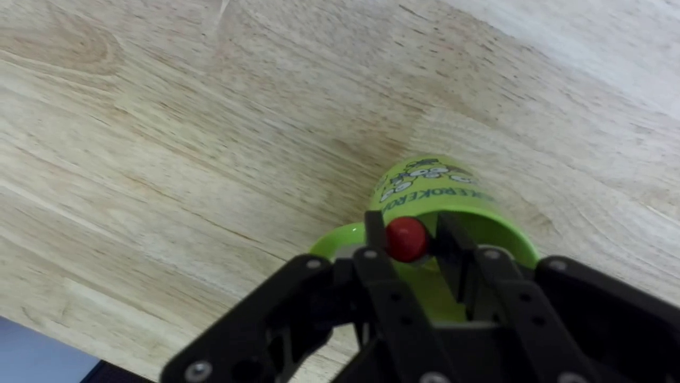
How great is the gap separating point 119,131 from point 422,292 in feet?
0.766

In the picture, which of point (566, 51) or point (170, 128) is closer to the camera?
point (566, 51)

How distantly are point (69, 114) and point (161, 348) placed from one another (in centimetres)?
20.3

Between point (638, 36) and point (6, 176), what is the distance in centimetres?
43.7

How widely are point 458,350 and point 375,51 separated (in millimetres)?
196

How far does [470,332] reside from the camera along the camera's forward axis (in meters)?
0.095

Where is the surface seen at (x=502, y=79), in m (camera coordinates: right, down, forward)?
(0.098, -0.070, 0.238)

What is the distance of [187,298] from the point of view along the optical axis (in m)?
0.317

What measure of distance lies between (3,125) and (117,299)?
15.5 centimetres

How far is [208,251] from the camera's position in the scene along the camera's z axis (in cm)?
30.0

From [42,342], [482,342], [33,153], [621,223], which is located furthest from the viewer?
[42,342]

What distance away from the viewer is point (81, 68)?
26.2 cm

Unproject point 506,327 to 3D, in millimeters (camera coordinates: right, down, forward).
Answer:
(39, 32, 93)

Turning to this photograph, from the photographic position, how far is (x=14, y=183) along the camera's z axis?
297 mm

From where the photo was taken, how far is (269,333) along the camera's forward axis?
3.64 inches

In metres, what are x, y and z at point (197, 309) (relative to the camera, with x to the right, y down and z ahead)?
(-0.118, 0.095, 0.320)

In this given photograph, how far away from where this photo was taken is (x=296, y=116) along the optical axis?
10.17 inches

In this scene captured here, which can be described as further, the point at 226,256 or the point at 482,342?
the point at 226,256

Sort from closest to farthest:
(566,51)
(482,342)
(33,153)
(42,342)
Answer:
(482,342) → (566,51) → (33,153) → (42,342)

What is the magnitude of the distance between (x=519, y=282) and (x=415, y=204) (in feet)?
0.263

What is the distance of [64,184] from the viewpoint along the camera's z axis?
29.3cm

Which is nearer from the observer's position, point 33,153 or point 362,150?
point 362,150

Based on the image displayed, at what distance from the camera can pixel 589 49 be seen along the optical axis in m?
0.228
